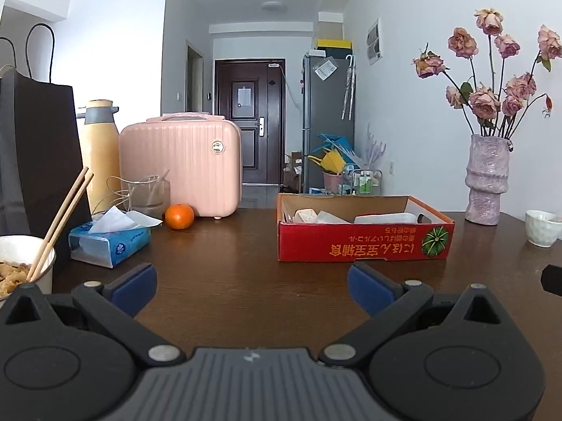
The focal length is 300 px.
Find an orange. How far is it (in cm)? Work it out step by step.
Pixel: (179, 216)
Edge pixels: (164, 216), (194, 216)
Span in pixels = 194 − 164 = 30 px
Physical span ≈ 6.8 cm
Distance from the camera = focal length × physical span ÷ span in pixels = 300 × 6.8 ÷ 30 = 68.0 cm
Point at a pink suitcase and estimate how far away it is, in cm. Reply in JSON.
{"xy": [199, 148], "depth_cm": 68.7}
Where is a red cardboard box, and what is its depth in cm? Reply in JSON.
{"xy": [427, 238], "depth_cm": 46.7}
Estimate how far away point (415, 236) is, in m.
0.468
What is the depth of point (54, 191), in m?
0.427
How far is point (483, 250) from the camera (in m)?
0.491
